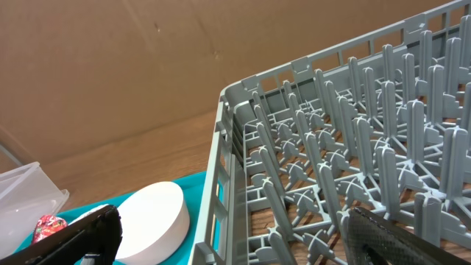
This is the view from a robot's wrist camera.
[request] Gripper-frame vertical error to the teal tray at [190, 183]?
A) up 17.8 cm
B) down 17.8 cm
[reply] B) down 17.8 cm
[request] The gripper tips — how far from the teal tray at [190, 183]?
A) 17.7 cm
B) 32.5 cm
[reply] B) 32.5 cm
